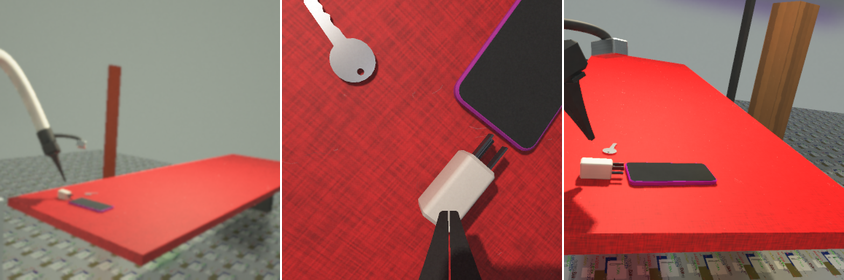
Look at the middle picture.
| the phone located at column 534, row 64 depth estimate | 17.2 cm |
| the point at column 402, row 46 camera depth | 16.8 cm |
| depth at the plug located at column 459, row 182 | 15.3 cm |
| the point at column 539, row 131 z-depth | 17.7 cm |
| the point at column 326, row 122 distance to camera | 16.7 cm |
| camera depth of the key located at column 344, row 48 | 16.1 cm |
